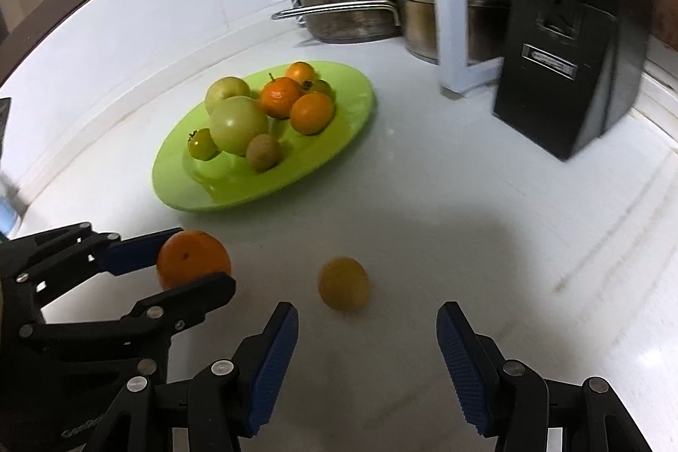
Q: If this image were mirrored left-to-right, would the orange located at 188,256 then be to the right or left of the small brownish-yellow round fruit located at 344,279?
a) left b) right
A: b
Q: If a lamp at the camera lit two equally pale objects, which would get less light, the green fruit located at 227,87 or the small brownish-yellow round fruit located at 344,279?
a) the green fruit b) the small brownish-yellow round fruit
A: a
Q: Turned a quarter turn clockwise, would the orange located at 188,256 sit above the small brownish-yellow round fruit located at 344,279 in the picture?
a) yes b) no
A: a
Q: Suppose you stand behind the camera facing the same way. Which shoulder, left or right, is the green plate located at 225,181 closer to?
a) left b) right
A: a
